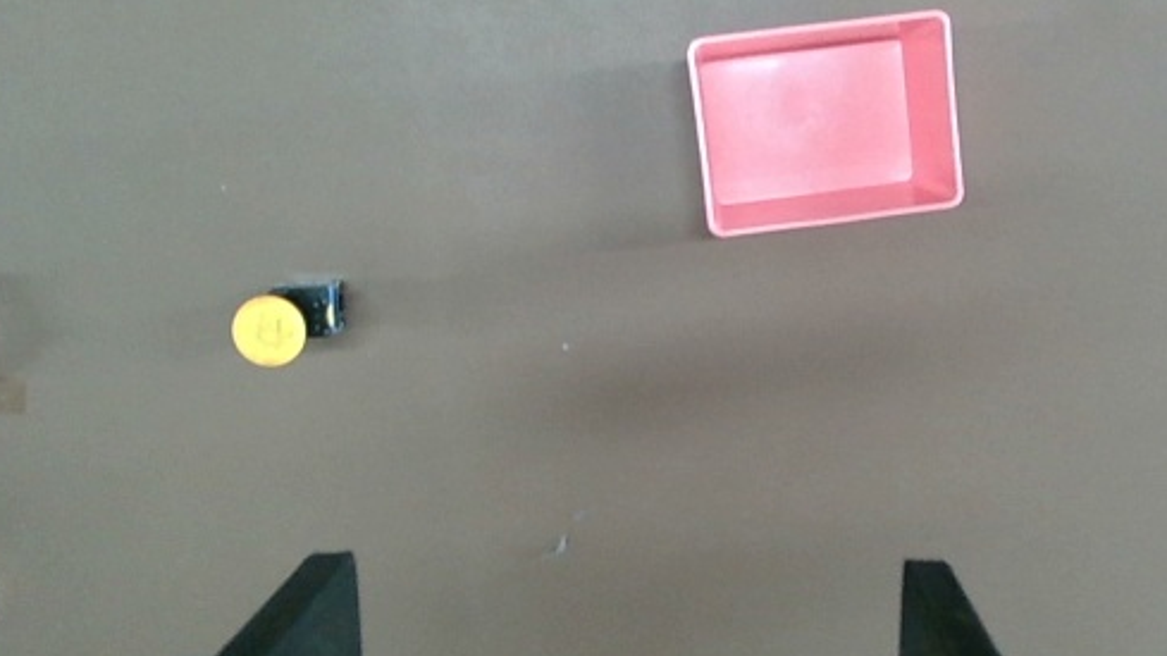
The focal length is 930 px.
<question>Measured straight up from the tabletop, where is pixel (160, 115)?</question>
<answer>~0 mm.</answer>
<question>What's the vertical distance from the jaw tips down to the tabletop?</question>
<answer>~422 mm.</answer>
